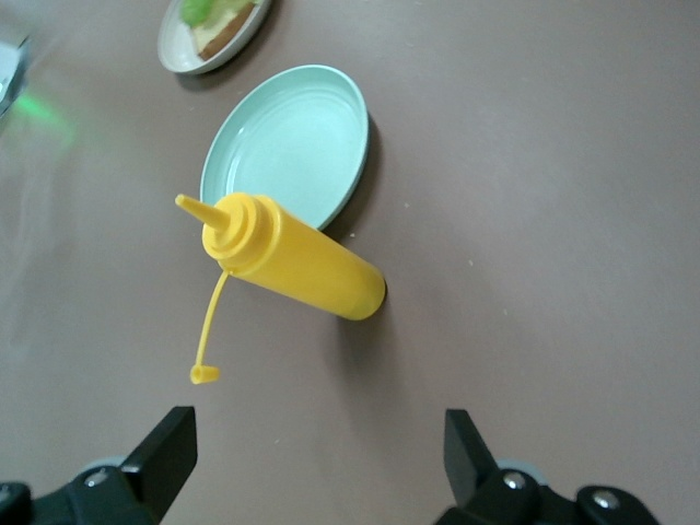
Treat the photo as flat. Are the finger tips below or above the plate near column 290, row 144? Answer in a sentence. The finger tips appear below the plate near column 290, row 144 in the photo.
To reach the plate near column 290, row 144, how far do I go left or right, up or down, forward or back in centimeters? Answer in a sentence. Go 4.9cm left, 14.8cm up and 28.1cm forward.
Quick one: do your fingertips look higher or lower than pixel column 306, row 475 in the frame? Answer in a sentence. The fingertips are higher in the frame.
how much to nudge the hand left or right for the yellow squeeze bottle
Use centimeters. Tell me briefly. Looks like 3.6cm left.
